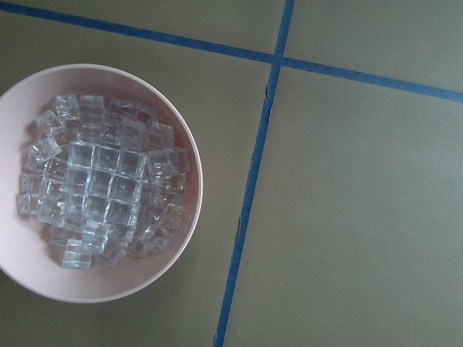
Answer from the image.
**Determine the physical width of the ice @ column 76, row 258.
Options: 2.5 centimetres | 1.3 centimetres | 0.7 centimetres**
2.5 centimetres

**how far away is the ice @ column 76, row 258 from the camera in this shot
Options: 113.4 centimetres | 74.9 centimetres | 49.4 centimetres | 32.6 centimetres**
32.6 centimetres

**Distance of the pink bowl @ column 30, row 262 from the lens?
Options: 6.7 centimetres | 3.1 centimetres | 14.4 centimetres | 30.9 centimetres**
30.9 centimetres

